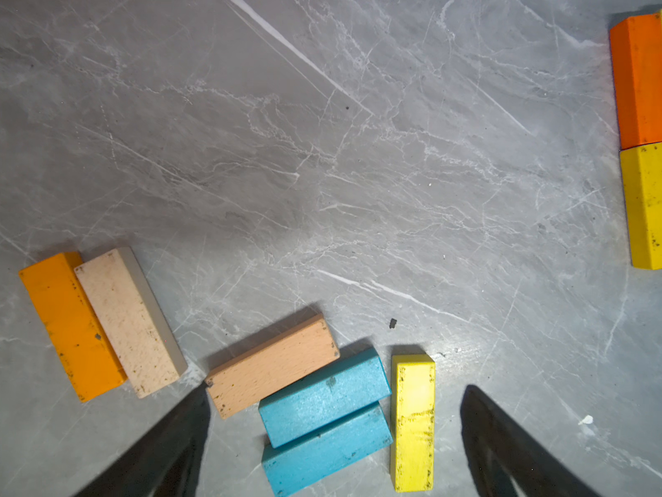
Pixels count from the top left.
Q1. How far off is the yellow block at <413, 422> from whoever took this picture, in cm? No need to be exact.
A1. roughly 20 centimetres

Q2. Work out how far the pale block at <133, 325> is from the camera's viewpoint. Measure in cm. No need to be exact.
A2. roughly 18 centimetres

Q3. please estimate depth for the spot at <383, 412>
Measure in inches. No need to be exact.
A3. roughly 8 inches

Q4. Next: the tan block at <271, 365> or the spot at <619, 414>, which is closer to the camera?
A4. the tan block at <271, 365>

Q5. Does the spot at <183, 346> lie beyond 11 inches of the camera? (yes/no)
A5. no

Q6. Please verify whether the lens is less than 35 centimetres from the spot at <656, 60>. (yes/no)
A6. yes

